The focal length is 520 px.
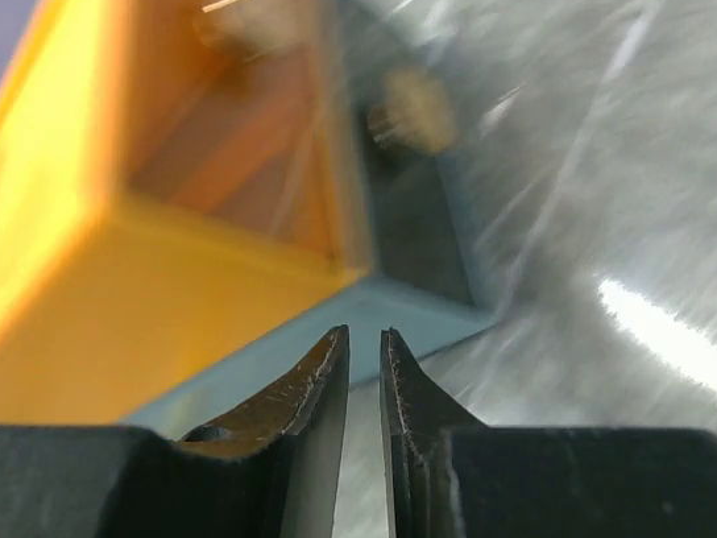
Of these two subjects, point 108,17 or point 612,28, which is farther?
point 612,28

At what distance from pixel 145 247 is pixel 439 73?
0.189 meters

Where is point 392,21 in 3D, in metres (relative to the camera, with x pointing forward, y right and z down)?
(0.294, 0.019, -0.141)

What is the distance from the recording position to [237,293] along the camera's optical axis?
5.45 inches

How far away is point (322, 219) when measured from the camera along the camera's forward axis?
0.470ft

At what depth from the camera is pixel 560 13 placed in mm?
212

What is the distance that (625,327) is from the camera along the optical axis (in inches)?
6.48

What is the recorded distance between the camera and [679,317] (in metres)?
0.153

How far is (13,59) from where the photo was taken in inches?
23.37

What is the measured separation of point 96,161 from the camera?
11.1cm

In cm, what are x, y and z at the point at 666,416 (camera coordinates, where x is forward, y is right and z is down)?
(15.0, 9.3, 4.4)

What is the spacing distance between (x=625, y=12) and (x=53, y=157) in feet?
0.661

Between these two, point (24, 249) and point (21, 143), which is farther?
point (21, 143)

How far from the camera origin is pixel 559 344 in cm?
17.9

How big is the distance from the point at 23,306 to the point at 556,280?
6.51 inches

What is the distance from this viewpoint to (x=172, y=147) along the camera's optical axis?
122mm

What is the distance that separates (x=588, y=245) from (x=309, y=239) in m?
0.104

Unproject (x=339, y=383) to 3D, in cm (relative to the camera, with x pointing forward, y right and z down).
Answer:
(12.7, -0.5, 2.8)

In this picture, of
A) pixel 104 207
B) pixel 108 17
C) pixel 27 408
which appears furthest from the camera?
pixel 27 408

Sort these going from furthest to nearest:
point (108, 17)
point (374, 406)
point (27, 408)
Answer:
point (374, 406)
point (27, 408)
point (108, 17)

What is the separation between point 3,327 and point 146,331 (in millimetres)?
35

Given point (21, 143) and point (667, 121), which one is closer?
point (667, 121)

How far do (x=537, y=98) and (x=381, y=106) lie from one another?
66 millimetres
